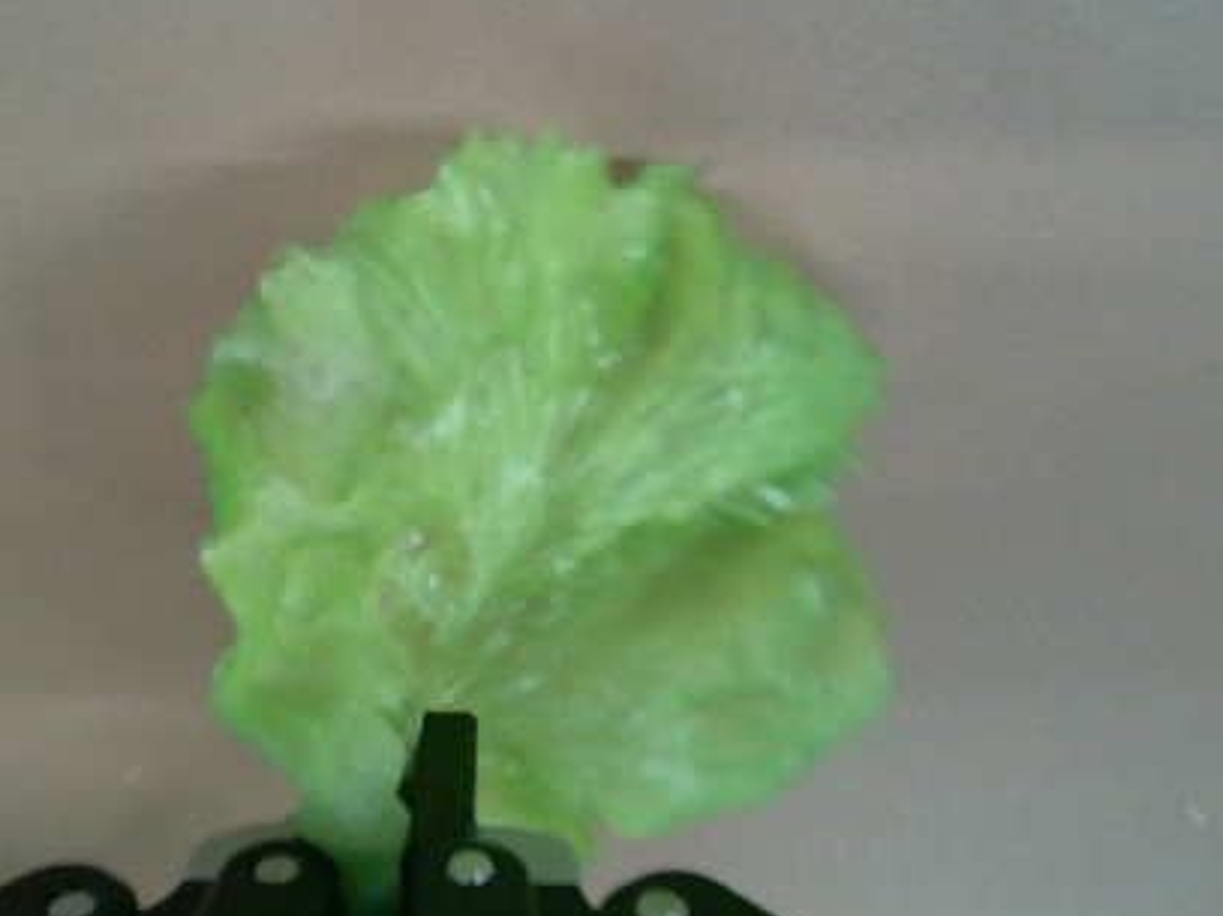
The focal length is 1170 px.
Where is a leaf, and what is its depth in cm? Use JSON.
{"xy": [539, 509], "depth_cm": 14.9}
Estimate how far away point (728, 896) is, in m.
0.112
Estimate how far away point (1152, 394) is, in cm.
17.6
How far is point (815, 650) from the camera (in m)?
0.152
